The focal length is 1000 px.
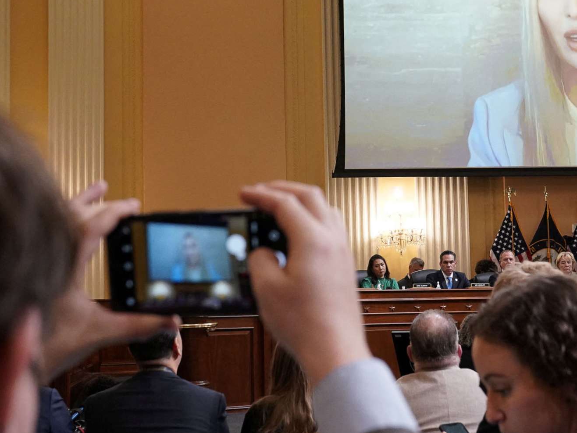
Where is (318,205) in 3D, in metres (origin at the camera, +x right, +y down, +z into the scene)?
(0.02, -0.01, 0.73)

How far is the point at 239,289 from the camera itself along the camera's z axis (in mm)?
976

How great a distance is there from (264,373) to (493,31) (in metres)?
4.74

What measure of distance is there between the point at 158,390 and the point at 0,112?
3.41 m

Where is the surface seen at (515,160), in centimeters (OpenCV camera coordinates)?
(254, -63, 1111)

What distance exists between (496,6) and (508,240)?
2725mm

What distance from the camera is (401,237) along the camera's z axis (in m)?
11.6

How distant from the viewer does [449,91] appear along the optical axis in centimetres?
1113

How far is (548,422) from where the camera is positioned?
1.92 metres

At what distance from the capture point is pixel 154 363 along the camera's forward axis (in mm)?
3932

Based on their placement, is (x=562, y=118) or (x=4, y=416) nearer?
(x=4, y=416)

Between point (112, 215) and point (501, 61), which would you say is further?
point (501, 61)

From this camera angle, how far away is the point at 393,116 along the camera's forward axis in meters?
11.0

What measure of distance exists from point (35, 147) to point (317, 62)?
11.2 m

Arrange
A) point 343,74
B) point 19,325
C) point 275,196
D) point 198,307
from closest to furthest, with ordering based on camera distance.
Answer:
point 19,325
point 275,196
point 198,307
point 343,74

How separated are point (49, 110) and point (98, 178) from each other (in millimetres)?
954

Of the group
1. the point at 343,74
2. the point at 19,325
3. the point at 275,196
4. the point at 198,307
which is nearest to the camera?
the point at 19,325

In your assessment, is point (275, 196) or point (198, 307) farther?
point (198, 307)

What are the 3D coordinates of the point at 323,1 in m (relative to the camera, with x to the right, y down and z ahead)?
(0.41, -2.50, 11.60)

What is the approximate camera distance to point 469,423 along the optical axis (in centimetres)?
402

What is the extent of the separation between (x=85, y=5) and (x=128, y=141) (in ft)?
5.25

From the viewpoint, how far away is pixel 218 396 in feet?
13.0

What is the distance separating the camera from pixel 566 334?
1.91 meters
